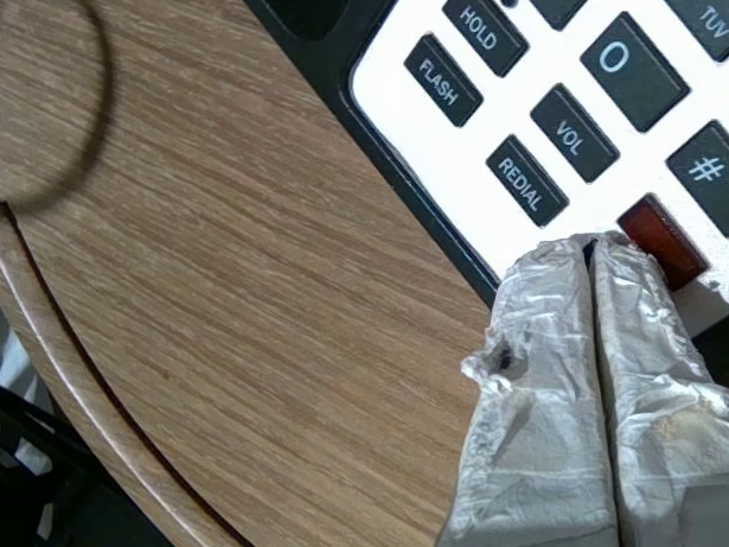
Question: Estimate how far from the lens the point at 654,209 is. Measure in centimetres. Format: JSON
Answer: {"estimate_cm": 11.3}

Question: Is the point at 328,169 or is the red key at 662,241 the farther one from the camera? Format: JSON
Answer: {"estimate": "point at 328,169"}

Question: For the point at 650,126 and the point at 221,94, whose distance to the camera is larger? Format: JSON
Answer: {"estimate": "point at 221,94"}

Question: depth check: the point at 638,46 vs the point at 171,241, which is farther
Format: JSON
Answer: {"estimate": "point at 171,241"}

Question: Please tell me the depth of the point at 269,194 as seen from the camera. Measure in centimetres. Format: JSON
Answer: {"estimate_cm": 21.0}

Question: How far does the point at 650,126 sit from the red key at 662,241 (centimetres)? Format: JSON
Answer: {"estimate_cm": 1.8}

